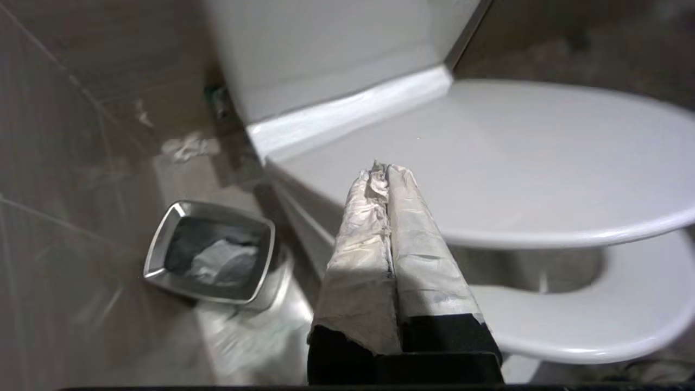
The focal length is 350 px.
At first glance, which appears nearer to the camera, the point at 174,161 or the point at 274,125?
the point at 274,125

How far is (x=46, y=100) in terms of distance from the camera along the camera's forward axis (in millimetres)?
571

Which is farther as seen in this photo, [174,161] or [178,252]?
[174,161]

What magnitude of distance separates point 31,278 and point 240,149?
707 mm

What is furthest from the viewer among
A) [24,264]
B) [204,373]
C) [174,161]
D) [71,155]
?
[174,161]

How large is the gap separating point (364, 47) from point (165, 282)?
555 millimetres

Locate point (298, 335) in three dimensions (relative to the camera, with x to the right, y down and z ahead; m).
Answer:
(-0.131, 0.357, 0.917)

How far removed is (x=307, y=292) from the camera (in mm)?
954

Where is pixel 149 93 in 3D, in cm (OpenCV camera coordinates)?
(-45.9, -24.6, 79.9)

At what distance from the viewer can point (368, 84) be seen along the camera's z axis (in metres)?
0.67

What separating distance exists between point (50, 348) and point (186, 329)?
1.460ft

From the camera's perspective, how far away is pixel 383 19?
536 millimetres

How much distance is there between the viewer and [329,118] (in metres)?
0.63

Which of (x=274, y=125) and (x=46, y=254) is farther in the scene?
(x=274, y=125)

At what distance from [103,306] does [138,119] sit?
0.52m

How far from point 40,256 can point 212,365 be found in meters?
0.57

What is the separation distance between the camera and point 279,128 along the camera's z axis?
619mm

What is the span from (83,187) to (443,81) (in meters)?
0.68

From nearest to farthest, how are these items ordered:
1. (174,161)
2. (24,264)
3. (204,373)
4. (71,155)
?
(24,264)
(71,155)
(204,373)
(174,161)

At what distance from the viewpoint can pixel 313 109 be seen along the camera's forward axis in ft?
2.12

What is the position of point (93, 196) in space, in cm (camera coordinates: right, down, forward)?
(-45.4, -0.6, 61.6)

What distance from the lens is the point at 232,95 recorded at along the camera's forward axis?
55.2 centimetres

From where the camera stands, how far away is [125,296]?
0.59m
